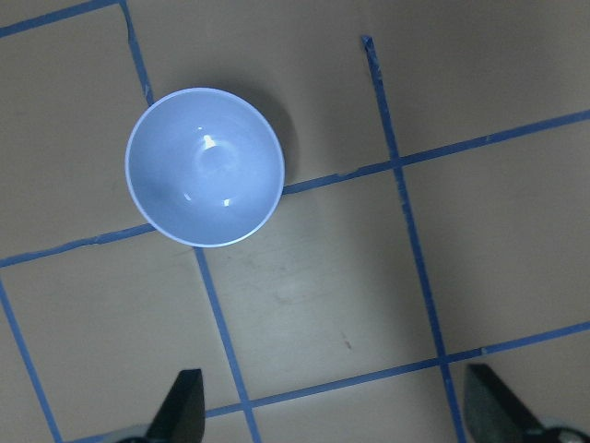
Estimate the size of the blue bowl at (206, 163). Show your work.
True size ≈ 15.4 cm
Edge pixels: (168, 95), (240, 239)
Size in pixels = √((240 − 168)² + (239 − 95)²) = 161 px
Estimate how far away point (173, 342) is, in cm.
50.0
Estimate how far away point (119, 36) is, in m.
0.448
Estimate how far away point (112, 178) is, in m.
0.471
